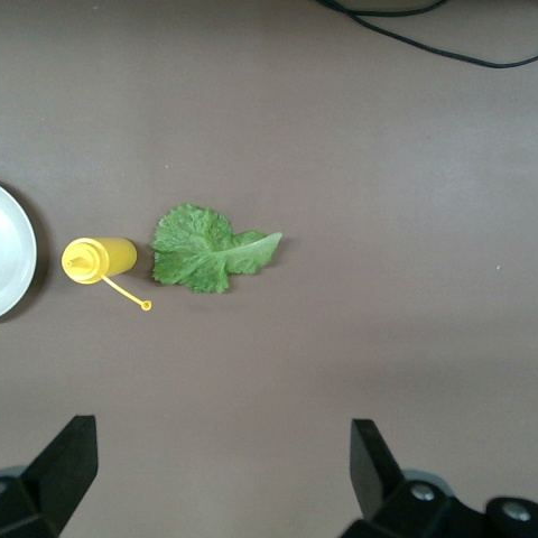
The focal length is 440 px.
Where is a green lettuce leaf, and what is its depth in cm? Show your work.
Location: (197, 247)
Opposite edges: (155, 235), (257, 270)
Span in pixels = √((257 - 155)² + (270 - 235)²) = 108 px
Real span ≈ 14.2 cm
Distance = focal length · real span / span in pixels = 440 · 14.2 / 108 = 57.9 cm
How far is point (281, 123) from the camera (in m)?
0.577
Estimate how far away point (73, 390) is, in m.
0.599
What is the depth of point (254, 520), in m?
0.629
